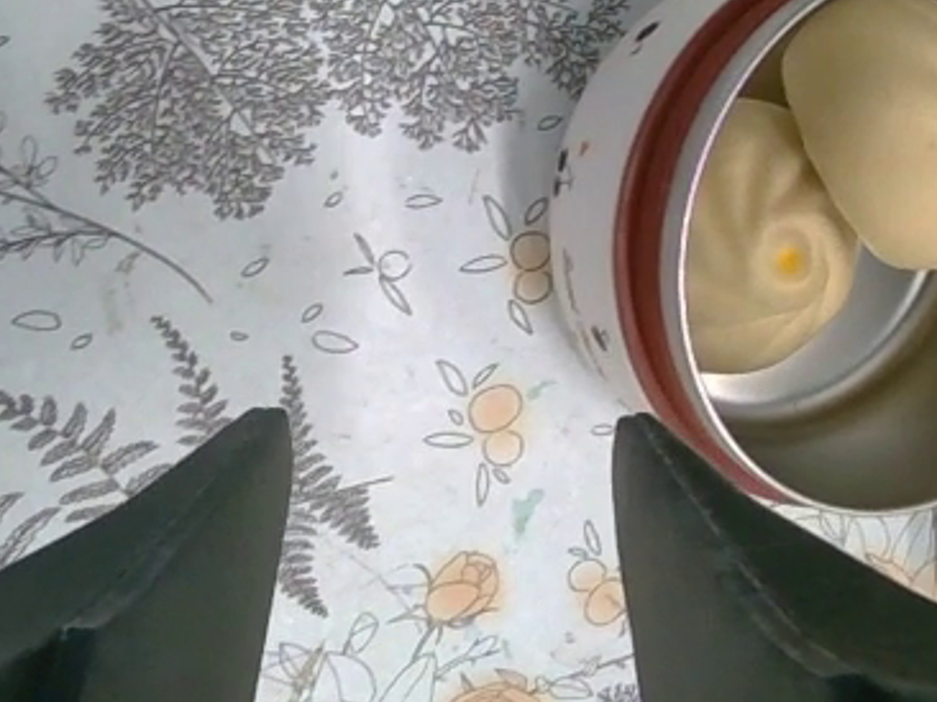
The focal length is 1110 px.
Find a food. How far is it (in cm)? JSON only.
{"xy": [769, 260], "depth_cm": 21.7}
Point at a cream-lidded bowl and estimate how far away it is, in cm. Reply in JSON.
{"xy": [935, 380], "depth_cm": 25.7}
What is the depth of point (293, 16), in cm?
22.0
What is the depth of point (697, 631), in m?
0.092
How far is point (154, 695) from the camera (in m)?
0.083
